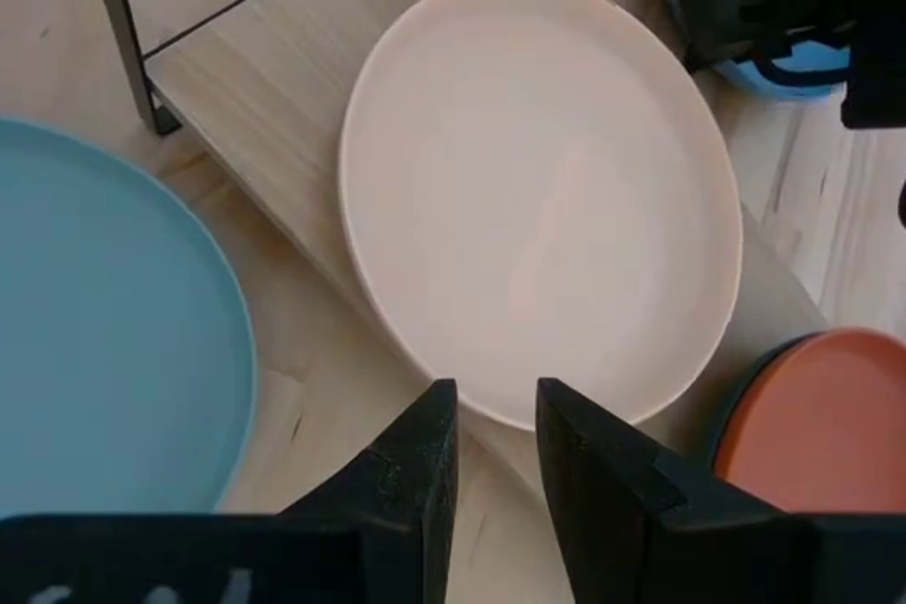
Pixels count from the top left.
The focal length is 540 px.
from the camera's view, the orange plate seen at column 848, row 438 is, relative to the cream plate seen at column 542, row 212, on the right.
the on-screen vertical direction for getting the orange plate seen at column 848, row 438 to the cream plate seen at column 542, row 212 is up
